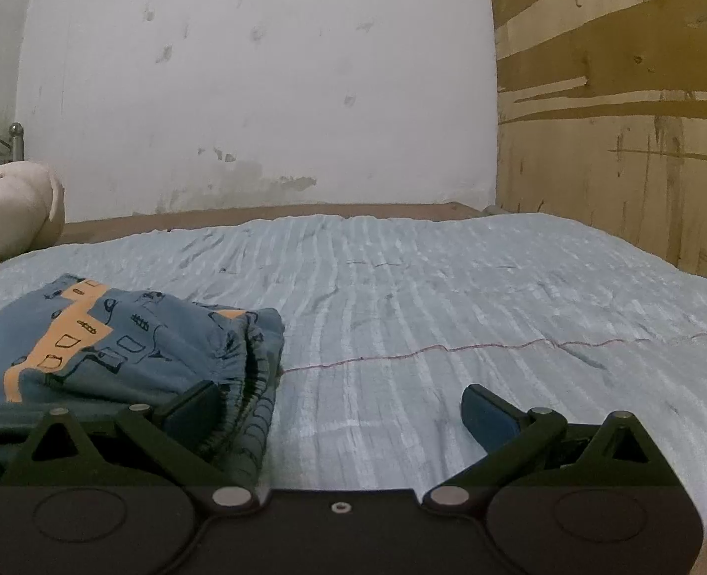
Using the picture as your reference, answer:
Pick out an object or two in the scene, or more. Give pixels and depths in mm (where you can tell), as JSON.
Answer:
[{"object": "pants", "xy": [104, 350]}, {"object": "wooden panel", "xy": [626, 116], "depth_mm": 633}]

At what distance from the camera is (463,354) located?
0.660 ft

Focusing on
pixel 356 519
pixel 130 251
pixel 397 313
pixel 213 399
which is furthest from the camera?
pixel 130 251

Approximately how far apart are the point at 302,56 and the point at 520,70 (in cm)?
84.7

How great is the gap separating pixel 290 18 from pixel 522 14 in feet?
2.98

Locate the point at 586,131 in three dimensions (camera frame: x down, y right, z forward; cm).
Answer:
(-42.7, 63.7, 80.3)

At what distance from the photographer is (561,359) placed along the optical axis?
0.651 feet

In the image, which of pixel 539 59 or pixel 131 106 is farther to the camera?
pixel 131 106

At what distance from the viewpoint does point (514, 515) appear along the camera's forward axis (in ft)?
0.15

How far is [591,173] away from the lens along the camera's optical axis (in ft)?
2.68

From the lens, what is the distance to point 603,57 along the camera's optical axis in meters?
0.65

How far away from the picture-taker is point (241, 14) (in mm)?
1198

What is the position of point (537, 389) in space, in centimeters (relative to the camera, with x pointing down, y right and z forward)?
(5.1, 9.4, 16.8)

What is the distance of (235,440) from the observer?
0.13 meters

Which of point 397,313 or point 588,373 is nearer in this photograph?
point 588,373

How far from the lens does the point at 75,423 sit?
2.67 inches

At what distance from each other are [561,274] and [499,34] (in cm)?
136.8

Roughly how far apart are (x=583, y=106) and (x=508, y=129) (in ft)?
1.64
